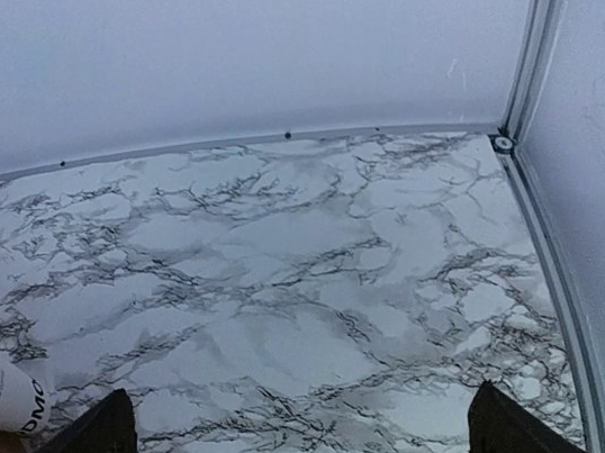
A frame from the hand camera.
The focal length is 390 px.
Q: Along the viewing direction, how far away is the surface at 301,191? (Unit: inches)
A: 19in
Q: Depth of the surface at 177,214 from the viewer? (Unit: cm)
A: 47cm
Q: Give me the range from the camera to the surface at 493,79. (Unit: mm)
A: 472mm
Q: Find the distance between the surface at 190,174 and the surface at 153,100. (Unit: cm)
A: 13cm
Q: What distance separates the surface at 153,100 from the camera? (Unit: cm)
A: 52cm
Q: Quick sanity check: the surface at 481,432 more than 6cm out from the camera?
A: yes
